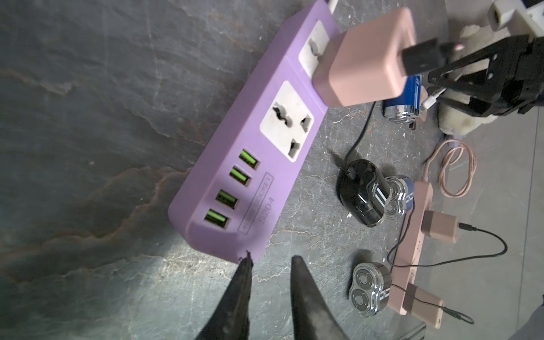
to reach the purple plastic power strip the gripper should move how much each direction in its frame
I need it in centimeters.
Answer: left by 1.3 centimeters, up by 1.3 centimeters, forward by 1.1 centimeters
